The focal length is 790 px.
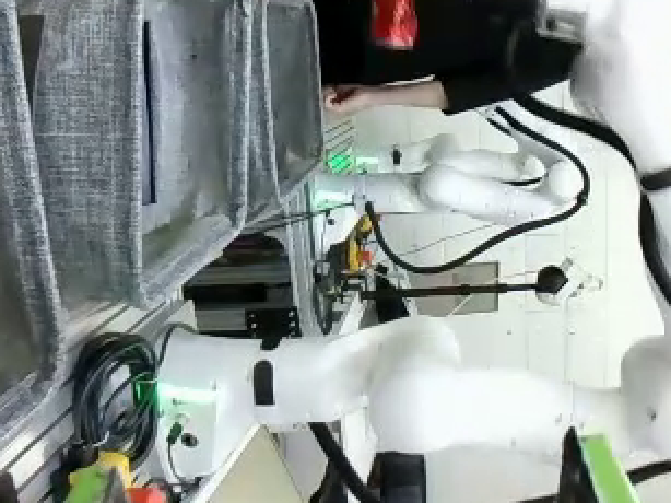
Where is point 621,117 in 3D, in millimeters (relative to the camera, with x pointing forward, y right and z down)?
(822, 313, -147)

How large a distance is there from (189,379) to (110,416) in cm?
13.3

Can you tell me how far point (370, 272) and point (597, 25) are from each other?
6.383 feet

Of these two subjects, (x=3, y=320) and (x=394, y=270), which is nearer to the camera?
(x=3, y=320)

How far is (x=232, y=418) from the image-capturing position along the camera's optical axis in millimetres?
1000

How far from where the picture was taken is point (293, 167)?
3.398ft

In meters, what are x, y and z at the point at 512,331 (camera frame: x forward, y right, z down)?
(3.957, 0.902, 0.404)

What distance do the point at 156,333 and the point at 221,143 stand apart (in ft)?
1.303

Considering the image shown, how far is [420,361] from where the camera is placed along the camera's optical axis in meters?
0.948

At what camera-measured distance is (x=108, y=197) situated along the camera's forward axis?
424mm

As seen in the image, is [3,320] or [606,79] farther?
[606,79]

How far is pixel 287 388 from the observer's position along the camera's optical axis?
98.3cm

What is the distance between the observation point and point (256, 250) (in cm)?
237.0

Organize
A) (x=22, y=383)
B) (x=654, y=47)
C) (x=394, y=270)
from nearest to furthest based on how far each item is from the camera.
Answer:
(x=22, y=383) → (x=654, y=47) → (x=394, y=270)

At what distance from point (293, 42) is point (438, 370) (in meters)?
0.463

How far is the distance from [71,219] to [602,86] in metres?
0.620

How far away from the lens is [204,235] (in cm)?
65.5

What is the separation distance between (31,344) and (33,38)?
166mm

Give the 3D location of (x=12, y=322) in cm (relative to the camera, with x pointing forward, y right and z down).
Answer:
(37.7, -16.3, 3.6)

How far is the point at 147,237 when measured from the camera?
2.089 feet

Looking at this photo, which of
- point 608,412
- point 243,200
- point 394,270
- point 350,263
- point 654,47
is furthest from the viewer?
point 394,270

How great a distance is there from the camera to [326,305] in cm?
241.3
